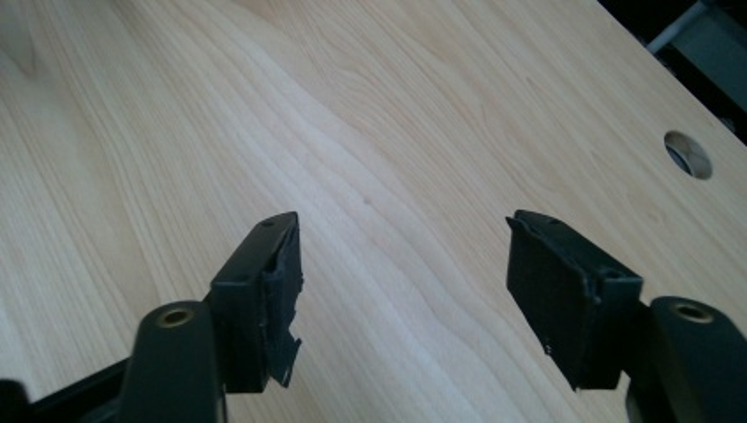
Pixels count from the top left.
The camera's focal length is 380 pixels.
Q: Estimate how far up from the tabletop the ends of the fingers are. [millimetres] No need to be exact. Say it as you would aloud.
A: Eighty millimetres
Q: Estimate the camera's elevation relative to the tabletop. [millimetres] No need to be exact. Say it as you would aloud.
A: One hundred seventy-six millimetres
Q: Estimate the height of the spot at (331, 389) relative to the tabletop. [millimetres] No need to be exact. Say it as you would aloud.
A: Zero millimetres
